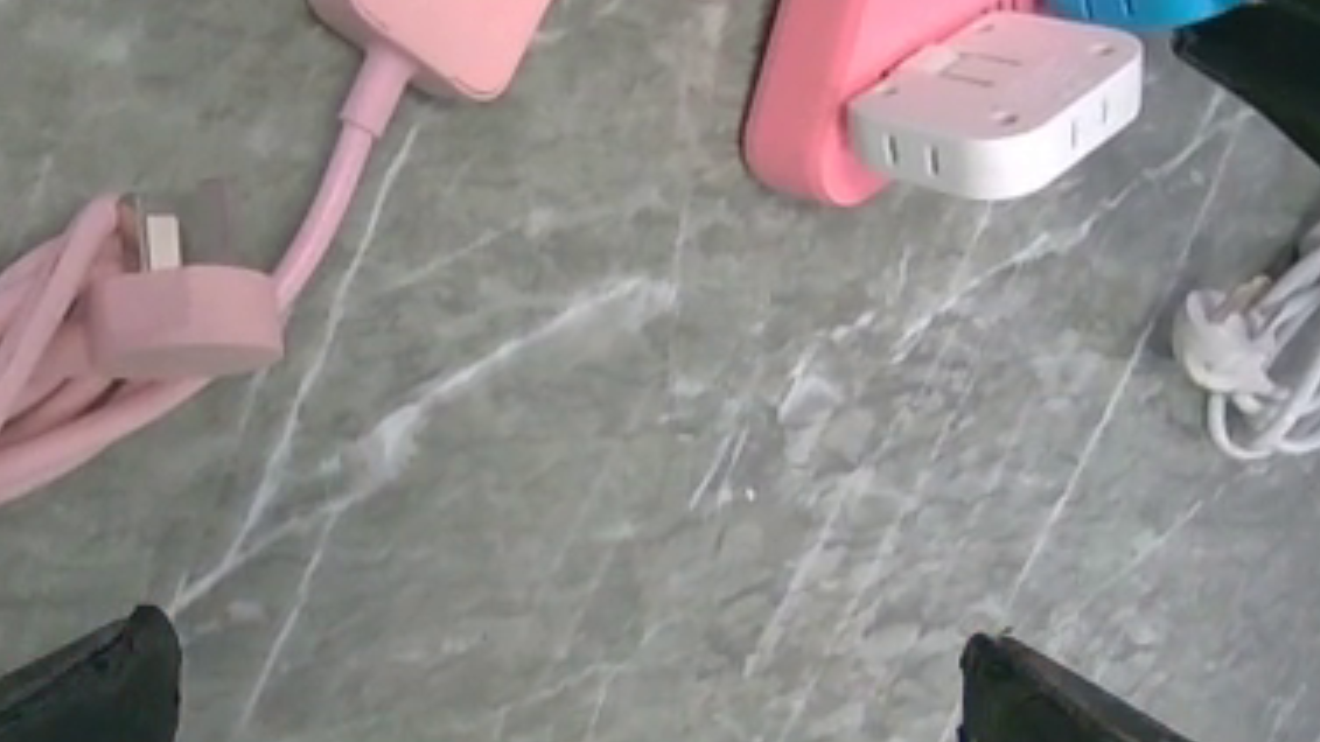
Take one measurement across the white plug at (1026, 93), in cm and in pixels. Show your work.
Physical size ≈ 7.0 cm
Endpoints: (882, 174), (1130, 36)
Size in pixels = √((1130 − 882)² + (174 − 36)²) = 284 px
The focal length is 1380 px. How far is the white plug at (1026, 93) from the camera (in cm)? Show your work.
Distance from the camera = focal length × physical size / size in pixels = 1380 × 7.0 / 284 = 34.0 cm
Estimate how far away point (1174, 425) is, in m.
0.538
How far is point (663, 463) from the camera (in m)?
0.394
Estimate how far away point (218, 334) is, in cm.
25.3
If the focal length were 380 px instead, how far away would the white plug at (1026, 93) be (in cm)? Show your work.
Distance from the camera = focal length × physical size / size in pixels = 380 × 7.0 / 284 = 9.4 cm
